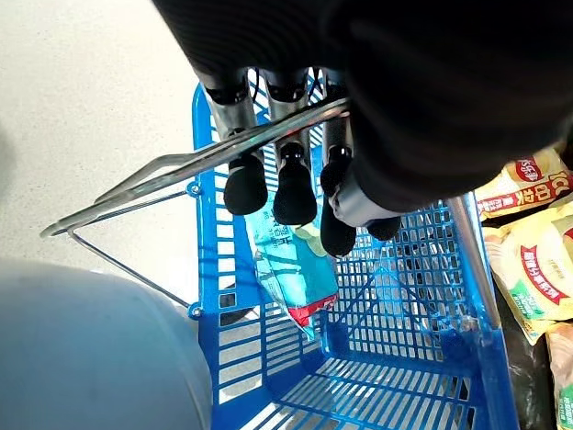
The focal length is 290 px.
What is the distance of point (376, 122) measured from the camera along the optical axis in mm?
65

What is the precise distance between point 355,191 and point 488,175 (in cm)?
3.6

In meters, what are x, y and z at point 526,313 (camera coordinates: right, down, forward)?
(0.406, 0.167, 0.469)

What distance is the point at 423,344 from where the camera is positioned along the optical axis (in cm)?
39.3

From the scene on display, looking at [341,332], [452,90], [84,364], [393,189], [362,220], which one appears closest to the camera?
[452,90]

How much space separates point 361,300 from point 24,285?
403mm

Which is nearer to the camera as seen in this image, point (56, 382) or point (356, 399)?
point (56, 382)

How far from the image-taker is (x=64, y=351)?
5.79 inches

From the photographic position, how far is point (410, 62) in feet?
0.172

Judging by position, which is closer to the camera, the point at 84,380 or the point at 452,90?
the point at 452,90

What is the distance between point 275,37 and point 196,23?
18 mm

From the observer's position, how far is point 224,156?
0.354ft

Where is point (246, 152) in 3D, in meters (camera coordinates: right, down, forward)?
(-0.015, -0.023, 0.110)

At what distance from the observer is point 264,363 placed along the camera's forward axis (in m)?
0.346

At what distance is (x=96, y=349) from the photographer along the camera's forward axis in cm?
15.9

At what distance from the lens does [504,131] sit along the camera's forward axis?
0.182 feet

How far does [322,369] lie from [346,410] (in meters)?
0.101
